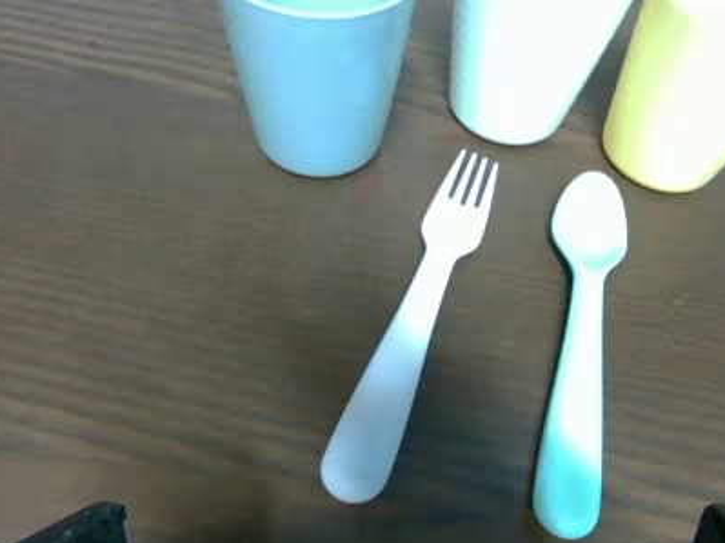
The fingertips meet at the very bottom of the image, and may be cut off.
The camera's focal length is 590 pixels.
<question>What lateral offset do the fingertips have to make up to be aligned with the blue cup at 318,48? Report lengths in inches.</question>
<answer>1.1in left.</answer>
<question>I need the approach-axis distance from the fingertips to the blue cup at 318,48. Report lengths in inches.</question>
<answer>5.8in.</answer>
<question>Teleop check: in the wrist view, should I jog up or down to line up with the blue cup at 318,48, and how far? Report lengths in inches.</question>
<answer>2.8in up.</answer>
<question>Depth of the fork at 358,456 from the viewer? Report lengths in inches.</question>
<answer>7.6in.</answer>
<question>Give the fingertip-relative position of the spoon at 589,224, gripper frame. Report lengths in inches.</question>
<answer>3.2in right; 0.0in up; 7.0in forward.</answer>
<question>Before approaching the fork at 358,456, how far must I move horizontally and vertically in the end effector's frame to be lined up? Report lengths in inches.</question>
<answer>0.5in left; 2.0in down.</answer>
